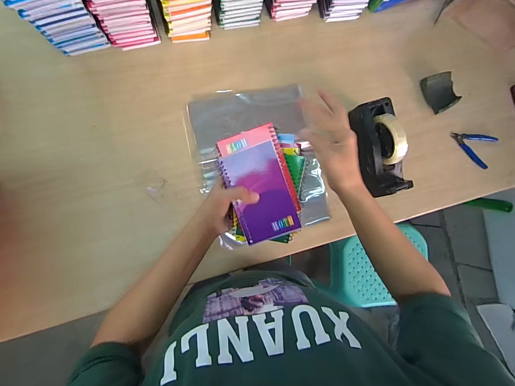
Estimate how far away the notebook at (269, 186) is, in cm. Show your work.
Edges: (249, 147), (281, 242)
True span ≈ 14.0 cm
Span in pixels = √((281 − 249)² + (242 − 147)²) = 100 px
Focal length ≈ 280 px
Distance from the camera = focal length × true span / span in pixels = 280 × 14.0 / 100 = 39.2 cm
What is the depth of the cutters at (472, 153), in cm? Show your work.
Edges: (453, 139), (498, 139)
True span ≈ 11.3 cm
Span in pixels = 498 − 453 = 45 px
Distance from the camera = focal length × true span / span in pixels = 280 × 11.3 / 45 = 70.3 cm
